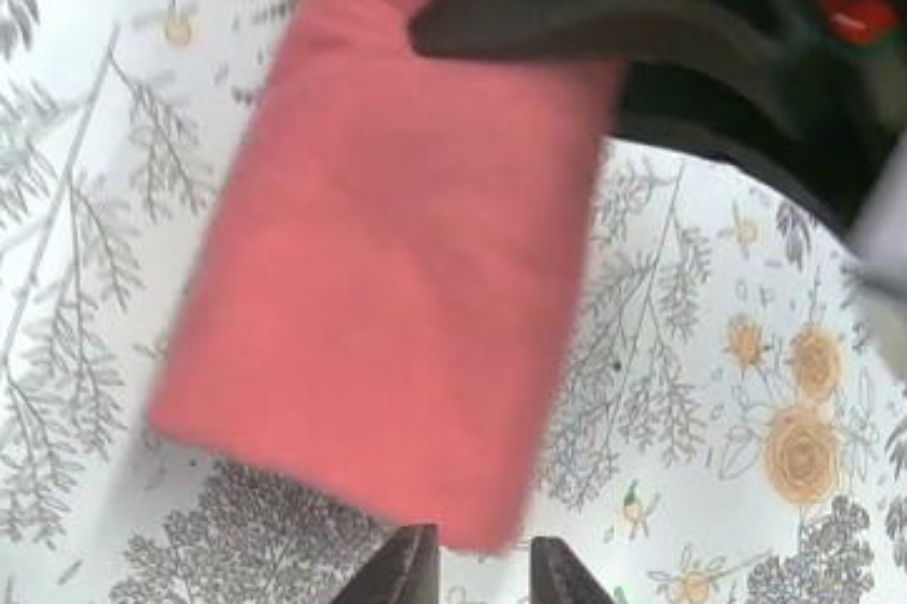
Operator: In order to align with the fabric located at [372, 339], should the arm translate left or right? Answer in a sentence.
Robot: To bring the tool in line with the fabric located at [372, 339], nudge it left.
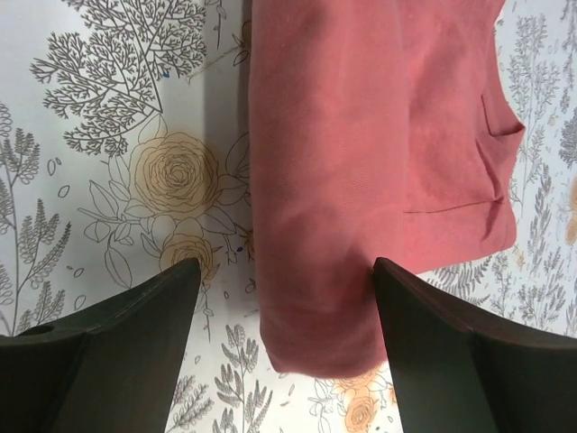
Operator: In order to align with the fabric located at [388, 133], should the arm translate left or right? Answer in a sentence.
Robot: To bring the tool in line with the fabric located at [388, 133], nudge it right.
